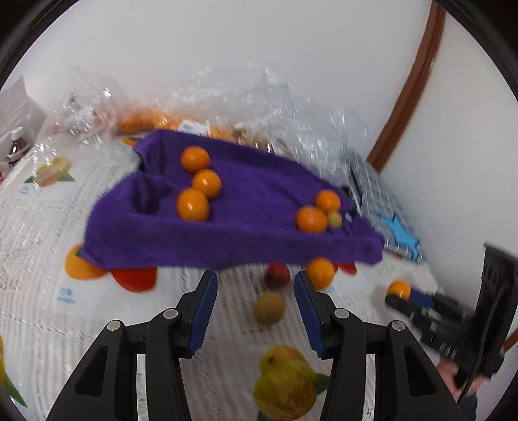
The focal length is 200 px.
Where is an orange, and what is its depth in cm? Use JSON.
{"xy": [191, 202], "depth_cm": 17.4}
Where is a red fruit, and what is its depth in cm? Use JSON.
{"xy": [277, 274], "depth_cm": 16.8}
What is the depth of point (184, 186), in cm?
23.1
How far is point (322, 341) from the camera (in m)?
0.068
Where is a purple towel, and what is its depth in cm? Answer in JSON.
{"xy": [135, 228], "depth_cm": 12.6}
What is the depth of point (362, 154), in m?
0.656
